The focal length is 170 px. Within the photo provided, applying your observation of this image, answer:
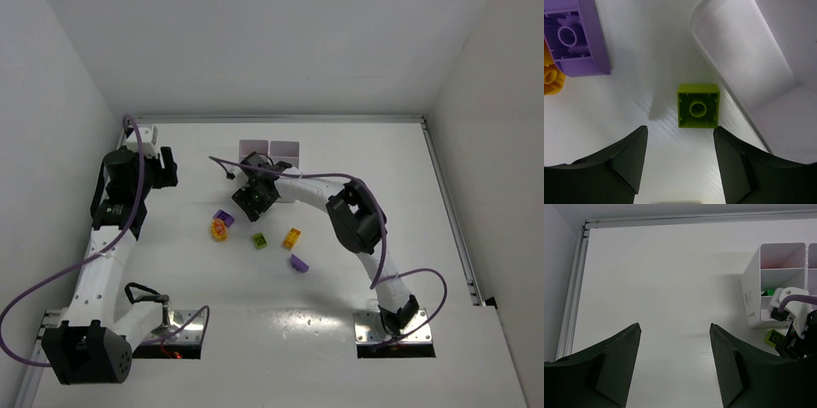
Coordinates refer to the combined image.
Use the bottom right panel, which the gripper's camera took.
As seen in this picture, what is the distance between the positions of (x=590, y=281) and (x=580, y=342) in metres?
0.165

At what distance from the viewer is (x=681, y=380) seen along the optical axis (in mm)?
367

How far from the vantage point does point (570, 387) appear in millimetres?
57

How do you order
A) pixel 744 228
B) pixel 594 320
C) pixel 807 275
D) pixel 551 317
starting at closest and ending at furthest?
pixel 807 275
pixel 594 320
pixel 551 317
pixel 744 228

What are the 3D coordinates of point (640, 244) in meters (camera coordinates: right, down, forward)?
(-0.124, -0.182, 0.494)

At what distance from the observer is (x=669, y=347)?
0.392 meters

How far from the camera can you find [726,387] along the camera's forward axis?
3.74 inches

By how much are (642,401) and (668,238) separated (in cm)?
43.9

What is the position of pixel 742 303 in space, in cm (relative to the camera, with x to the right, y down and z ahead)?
(15.5, -0.8, 43.1)

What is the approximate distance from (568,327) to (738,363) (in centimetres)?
46.4

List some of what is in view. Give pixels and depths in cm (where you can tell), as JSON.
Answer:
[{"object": "tray", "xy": [755, 295], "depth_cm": 35.7}, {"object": "green lego", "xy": [766, 292]}]

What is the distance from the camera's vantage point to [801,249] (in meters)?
0.340

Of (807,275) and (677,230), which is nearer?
(807,275)

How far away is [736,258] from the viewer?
478 mm

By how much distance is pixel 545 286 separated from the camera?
1.461 feet

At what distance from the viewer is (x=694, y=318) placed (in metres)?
0.417

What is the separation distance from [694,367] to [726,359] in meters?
0.303

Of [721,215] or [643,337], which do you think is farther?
[721,215]
